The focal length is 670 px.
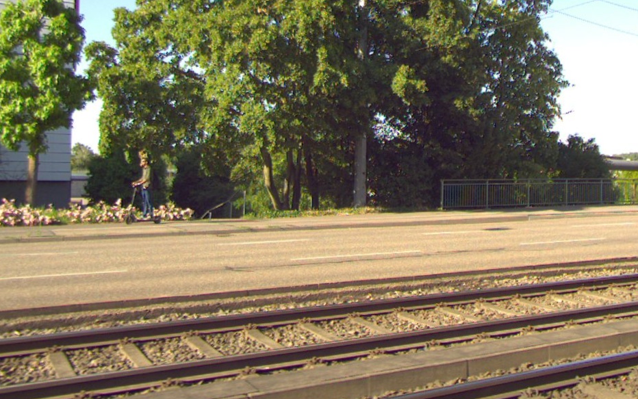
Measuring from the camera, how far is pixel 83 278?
32.3 ft

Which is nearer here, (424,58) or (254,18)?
(254,18)

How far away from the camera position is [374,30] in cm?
2761

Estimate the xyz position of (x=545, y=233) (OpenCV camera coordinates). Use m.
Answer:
(5.60, 0.80, 16.57)

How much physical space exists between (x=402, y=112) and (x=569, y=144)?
11415mm

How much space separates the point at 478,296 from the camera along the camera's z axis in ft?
29.3

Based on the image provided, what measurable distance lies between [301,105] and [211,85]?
3.14 m

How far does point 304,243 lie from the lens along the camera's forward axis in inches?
565

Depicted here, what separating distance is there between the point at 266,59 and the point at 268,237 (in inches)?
286

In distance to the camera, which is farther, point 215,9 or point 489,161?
point 489,161

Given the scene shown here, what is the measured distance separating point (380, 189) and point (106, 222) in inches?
678

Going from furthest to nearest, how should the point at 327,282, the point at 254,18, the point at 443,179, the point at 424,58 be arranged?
the point at 443,179, the point at 424,58, the point at 254,18, the point at 327,282

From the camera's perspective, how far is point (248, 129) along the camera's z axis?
74.1ft

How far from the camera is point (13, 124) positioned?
19.5 meters

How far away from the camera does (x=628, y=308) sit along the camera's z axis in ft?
27.2

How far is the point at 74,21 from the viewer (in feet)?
70.4

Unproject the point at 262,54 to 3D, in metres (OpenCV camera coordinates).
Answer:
(-1.72, -4.27, 20.49)

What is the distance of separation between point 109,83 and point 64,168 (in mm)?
41964

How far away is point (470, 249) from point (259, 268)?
4.80 m

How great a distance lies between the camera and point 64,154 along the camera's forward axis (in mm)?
63685

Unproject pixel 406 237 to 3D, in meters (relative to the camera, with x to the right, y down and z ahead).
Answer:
(2.03, 0.85, 15.56)

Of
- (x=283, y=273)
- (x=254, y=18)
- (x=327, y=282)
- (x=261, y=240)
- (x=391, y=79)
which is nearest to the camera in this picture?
(x=327, y=282)

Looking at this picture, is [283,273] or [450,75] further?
[450,75]
